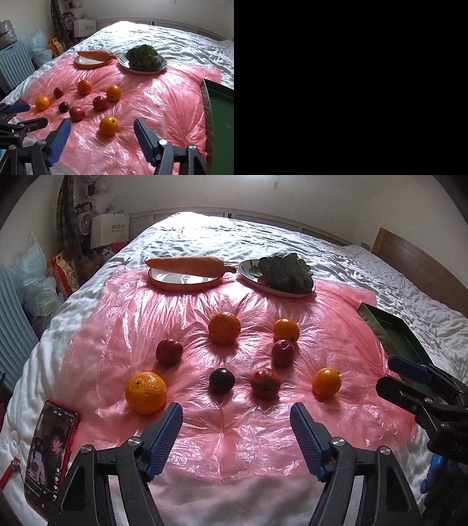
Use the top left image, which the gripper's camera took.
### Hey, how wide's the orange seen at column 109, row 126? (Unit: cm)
Approximately 3.6 cm.

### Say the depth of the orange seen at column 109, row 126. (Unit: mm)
The camera is 190 mm from the orange seen at column 109, row 126.

